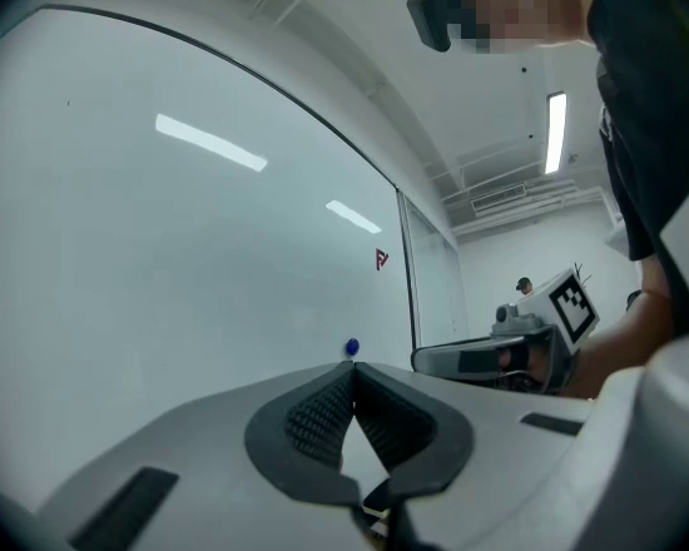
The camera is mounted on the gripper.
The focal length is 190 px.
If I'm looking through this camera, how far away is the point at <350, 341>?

32.6 cm

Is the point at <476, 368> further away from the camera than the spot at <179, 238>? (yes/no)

no

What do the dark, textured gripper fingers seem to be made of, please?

Black rubber or flexible plastic.

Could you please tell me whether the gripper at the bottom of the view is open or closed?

Closed, with its tips together.

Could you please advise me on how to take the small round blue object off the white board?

Grip it gently by its sides and pull it straight away from the board, without scraping the surface.

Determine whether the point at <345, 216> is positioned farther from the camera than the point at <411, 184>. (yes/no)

no

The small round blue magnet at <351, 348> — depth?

31.9 cm

